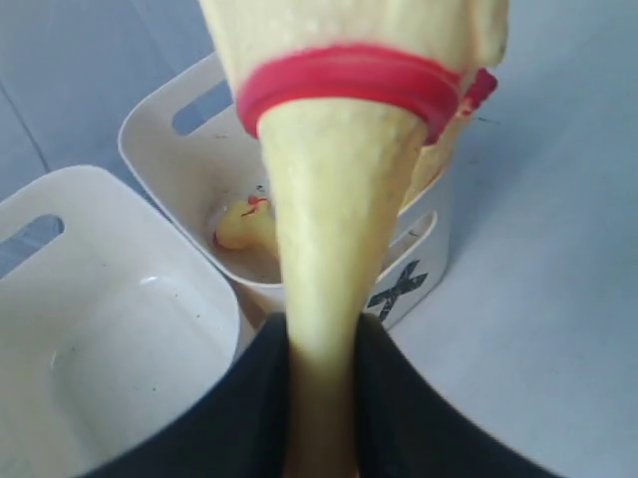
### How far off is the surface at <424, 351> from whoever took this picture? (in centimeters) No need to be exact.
approx. 37 centimeters

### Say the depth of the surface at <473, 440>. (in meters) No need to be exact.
approx. 0.07 meters

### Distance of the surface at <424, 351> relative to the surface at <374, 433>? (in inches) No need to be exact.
approx. 12 inches

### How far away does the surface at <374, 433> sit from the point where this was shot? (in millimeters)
approx. 78 millimeters

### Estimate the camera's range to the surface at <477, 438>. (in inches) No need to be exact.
approx. 3 inches

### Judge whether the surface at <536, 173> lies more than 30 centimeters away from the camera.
yes

